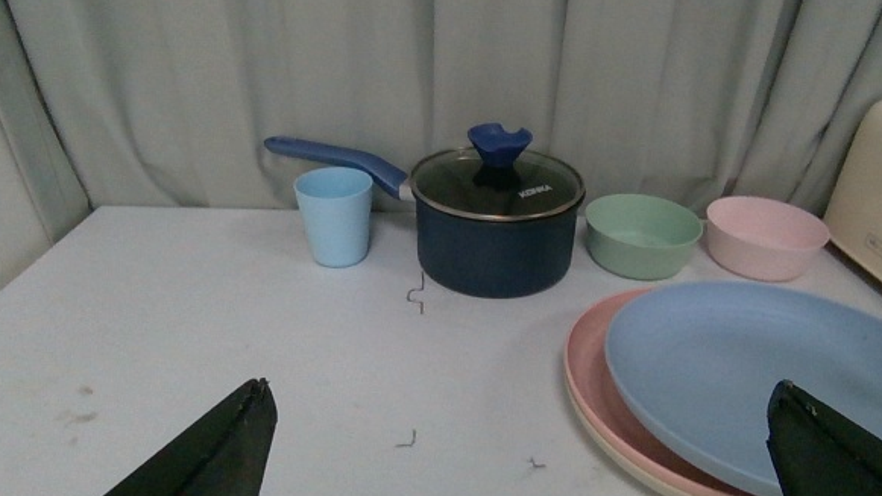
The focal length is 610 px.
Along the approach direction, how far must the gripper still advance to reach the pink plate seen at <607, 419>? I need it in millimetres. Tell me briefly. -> Roughly 232 mm.
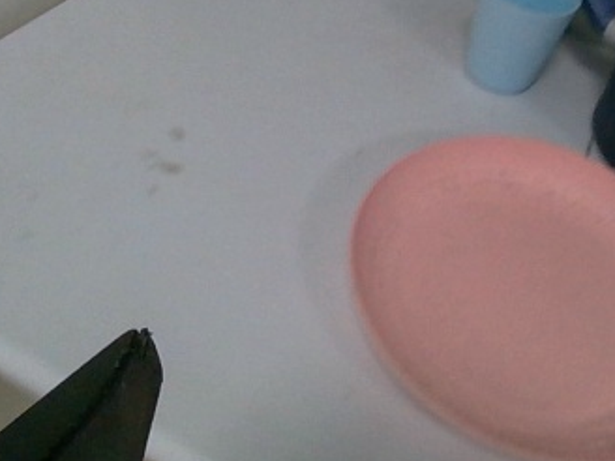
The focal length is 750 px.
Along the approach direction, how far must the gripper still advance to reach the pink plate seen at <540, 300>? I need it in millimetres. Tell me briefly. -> Roughly 278 mm.
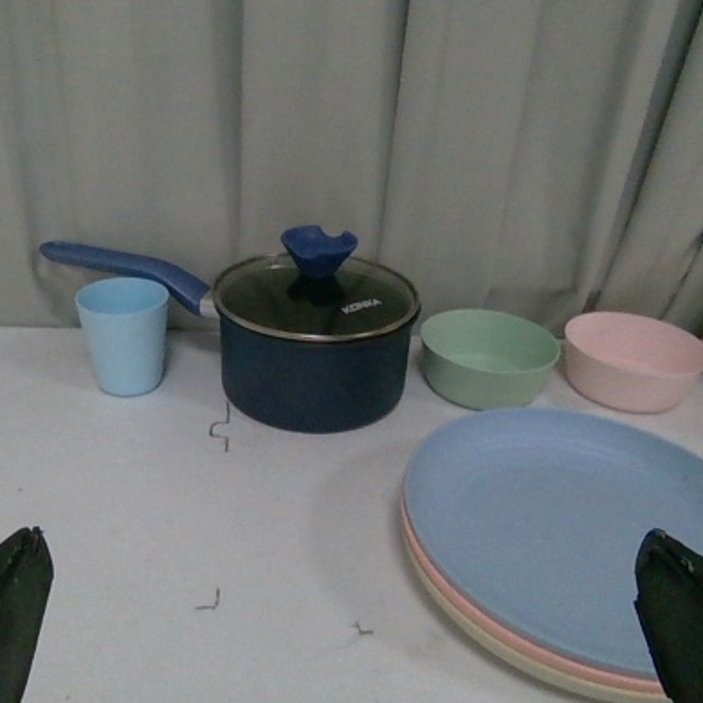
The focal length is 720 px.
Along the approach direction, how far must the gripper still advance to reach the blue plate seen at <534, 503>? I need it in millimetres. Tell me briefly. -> Roughly 302 mm.
